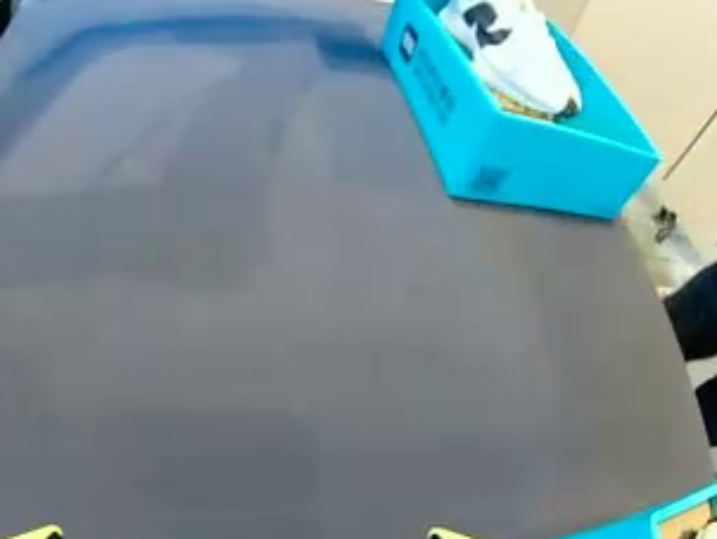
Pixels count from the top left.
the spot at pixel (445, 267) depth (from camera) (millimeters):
552
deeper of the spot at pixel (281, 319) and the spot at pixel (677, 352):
spot at pixel (677, 352)
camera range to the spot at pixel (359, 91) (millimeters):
712
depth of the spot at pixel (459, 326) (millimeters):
510
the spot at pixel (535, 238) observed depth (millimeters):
628
